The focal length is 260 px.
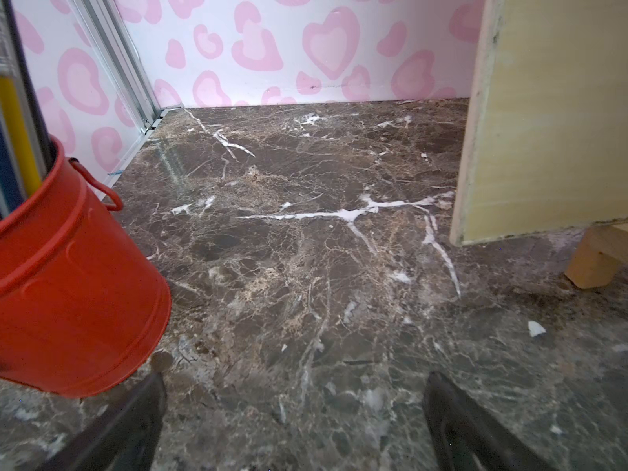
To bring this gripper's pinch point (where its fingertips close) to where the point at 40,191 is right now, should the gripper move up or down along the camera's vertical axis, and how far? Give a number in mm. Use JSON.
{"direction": "up", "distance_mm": 66}

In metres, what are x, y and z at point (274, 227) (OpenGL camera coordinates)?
(-0.036, 0.007, -0.232)

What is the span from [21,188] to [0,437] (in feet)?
0.512

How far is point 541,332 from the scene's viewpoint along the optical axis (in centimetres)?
17.5

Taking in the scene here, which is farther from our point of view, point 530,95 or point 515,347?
point 515,347

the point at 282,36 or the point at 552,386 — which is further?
the point at 282,36

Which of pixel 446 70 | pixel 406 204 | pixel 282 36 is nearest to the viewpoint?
pixel 406 204

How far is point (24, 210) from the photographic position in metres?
0.088

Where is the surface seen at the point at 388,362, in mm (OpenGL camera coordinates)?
(44, -73, -165)

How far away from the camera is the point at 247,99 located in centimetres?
40.1

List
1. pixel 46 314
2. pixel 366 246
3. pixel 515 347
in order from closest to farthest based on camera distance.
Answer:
pixel 46 314
pixel 515 347
pixel 366 246

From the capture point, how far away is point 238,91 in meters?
0.392

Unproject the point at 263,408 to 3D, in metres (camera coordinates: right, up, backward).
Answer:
(-0.029, -0.093, -0.150)

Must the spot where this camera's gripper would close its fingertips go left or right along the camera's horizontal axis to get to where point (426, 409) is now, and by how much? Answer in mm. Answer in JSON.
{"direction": "right", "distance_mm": 49}

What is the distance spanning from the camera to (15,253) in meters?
0.090

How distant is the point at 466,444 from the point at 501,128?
0.394 feet

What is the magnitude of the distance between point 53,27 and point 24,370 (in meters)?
0.357

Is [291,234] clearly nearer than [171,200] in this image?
Yes

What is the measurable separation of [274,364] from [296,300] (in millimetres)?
43

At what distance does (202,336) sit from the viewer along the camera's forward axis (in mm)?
175

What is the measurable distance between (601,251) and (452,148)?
157 mm

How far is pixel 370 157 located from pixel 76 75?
1.205ft

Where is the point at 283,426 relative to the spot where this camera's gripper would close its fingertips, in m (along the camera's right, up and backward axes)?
(-0.010, -0.049, -0.050)

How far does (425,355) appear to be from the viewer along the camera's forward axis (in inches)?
6.56

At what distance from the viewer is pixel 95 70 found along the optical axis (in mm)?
324

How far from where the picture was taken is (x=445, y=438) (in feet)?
0.292

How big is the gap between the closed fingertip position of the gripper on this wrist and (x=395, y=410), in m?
0.085
